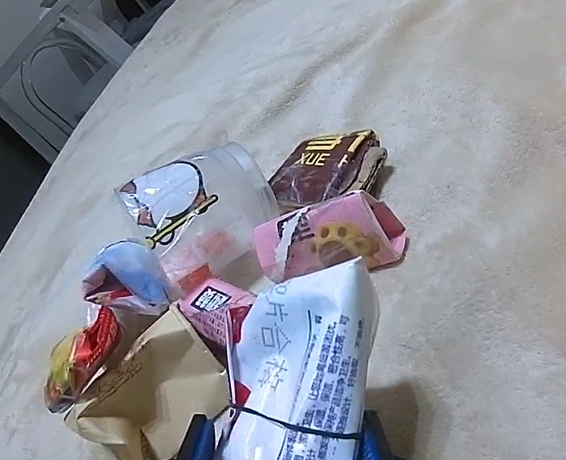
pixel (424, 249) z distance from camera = 20.1 cm.
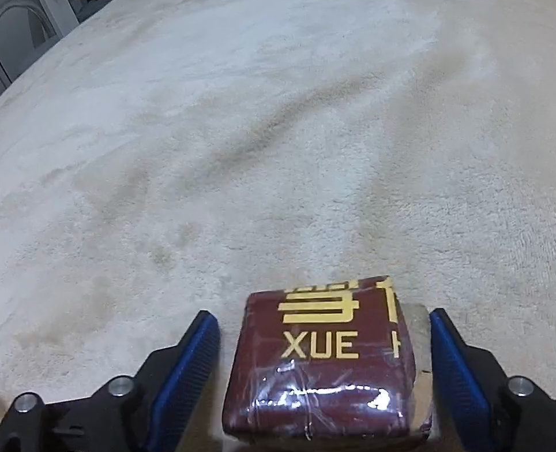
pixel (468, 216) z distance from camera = 12.5 cm.
